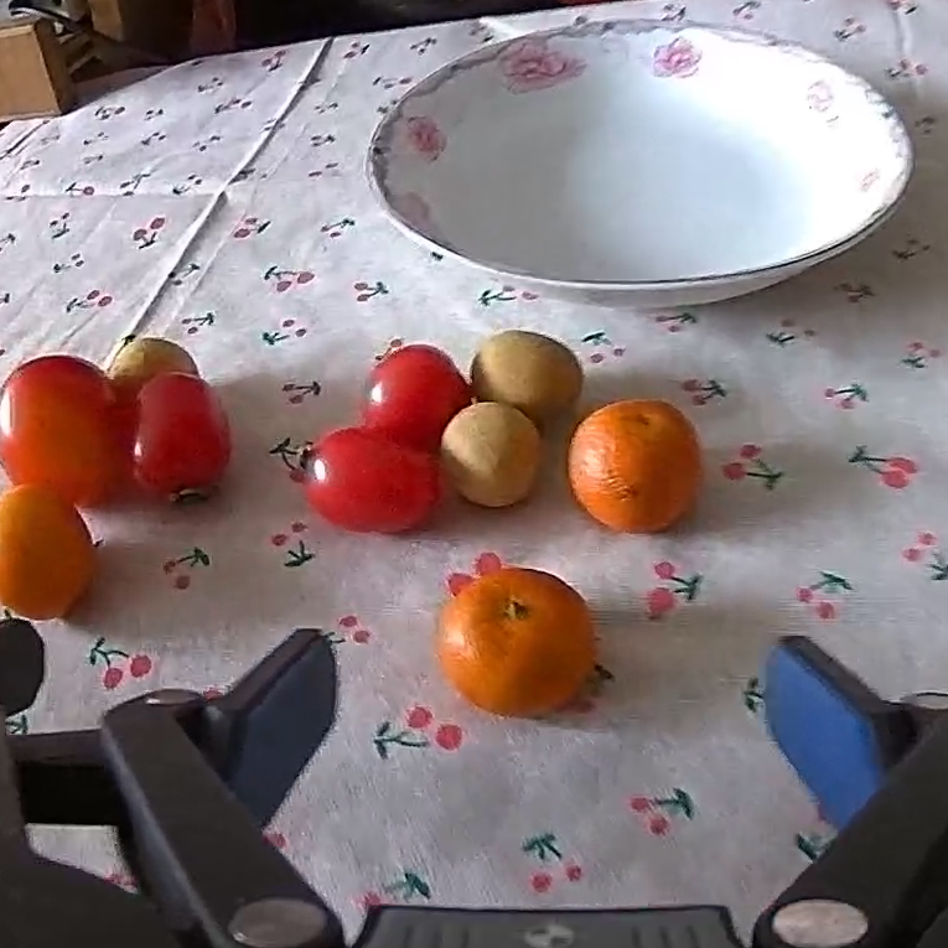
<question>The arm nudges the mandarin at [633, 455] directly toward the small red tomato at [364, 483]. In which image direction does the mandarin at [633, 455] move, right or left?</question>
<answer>left</answer>
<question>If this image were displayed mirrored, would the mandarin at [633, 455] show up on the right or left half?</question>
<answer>left</answer>
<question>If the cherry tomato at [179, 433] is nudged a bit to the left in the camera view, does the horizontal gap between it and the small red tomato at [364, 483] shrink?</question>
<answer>no</answer>
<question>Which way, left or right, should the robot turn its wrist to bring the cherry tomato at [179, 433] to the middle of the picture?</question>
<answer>left</answer>
